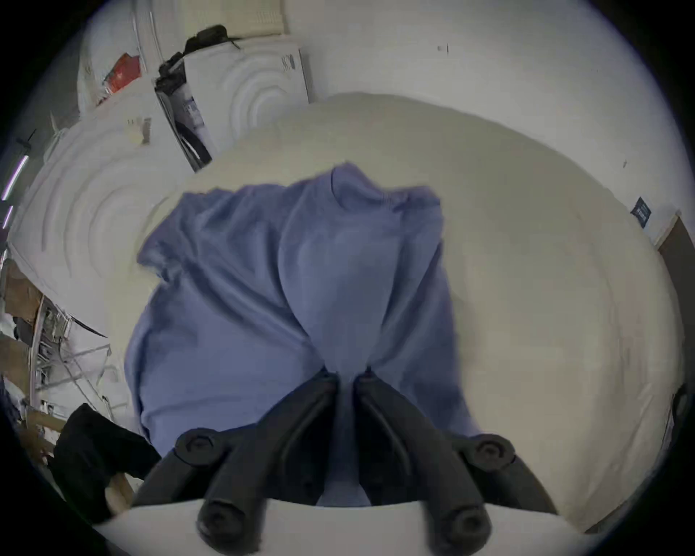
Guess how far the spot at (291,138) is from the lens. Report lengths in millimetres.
382 millimeters
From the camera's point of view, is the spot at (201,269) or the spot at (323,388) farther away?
The spot at (201,269)
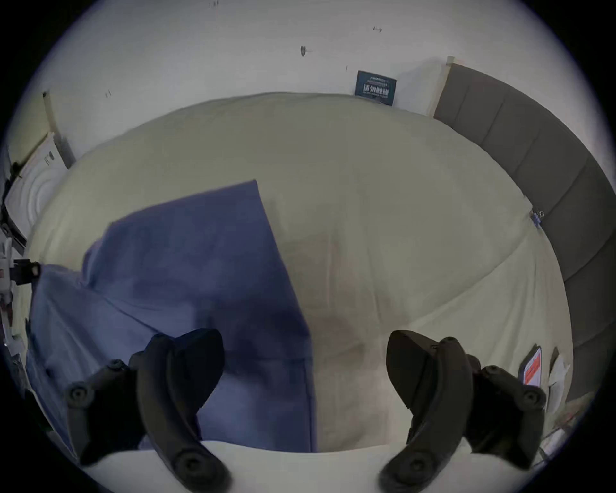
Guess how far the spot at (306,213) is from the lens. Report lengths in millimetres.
146 millimeters
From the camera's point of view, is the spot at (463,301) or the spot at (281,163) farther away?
The spot at (281,163)
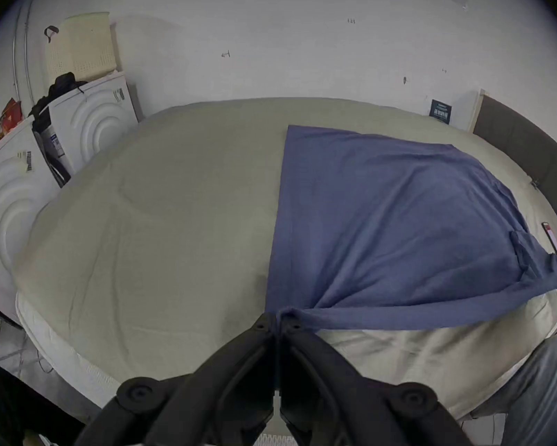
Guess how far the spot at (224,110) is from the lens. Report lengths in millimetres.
705 millimeters
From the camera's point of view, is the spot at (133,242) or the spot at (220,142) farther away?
The spot at (220,142)
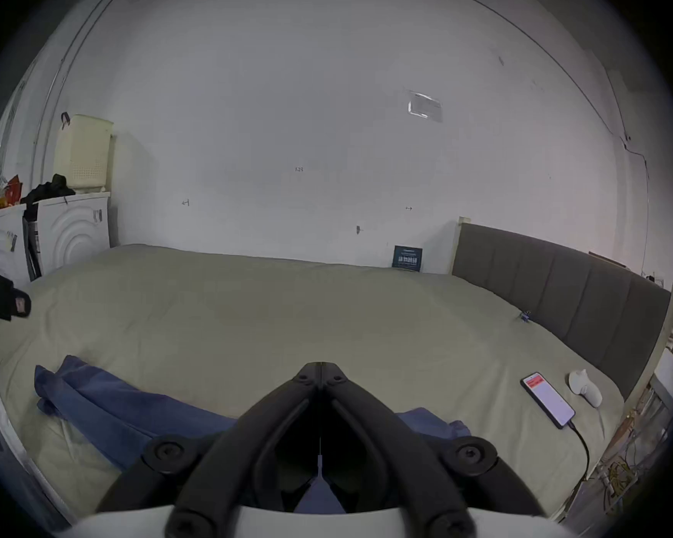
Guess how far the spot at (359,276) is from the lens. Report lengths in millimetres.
944 millimeters
